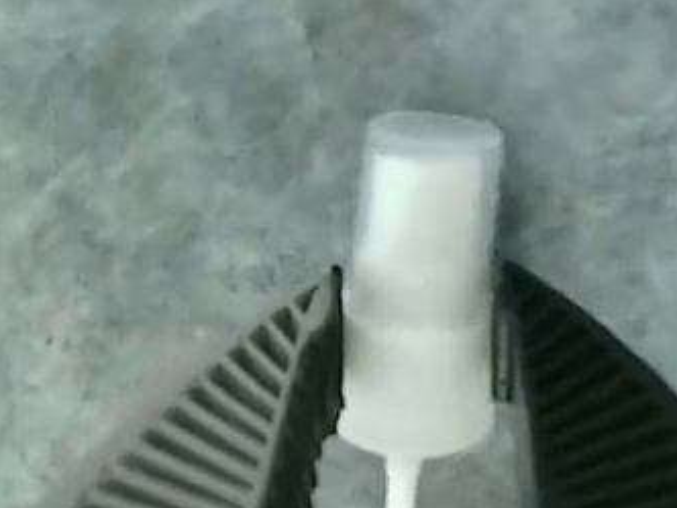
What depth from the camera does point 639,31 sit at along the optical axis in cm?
10.9

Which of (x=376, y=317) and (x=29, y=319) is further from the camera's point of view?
(x=29, y=319)

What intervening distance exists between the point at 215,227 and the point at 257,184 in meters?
0.010

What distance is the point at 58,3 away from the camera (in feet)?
0.452

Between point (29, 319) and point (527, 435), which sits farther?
point (29, 319)

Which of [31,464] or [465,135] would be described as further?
[31,464]

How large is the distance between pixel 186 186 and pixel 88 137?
17mm

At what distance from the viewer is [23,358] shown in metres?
0.163

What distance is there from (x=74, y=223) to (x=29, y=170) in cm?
1.1

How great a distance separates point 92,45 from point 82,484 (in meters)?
0.069

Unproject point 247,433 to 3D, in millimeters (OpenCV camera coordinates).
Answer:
(-10, 19, 102)

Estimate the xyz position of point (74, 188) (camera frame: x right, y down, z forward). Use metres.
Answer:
(-0.040, -0.010, 0.148)

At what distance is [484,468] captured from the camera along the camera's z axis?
0.455 ft

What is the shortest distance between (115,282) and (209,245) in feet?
0.061

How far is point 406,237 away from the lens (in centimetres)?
11.7

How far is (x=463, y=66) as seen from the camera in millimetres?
119

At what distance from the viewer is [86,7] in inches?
5.37

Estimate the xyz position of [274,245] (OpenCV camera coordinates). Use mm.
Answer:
(-9, -1, 138)

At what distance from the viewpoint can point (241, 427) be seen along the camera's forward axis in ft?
0.338

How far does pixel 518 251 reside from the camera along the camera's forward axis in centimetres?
12.4

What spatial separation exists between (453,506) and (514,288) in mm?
42
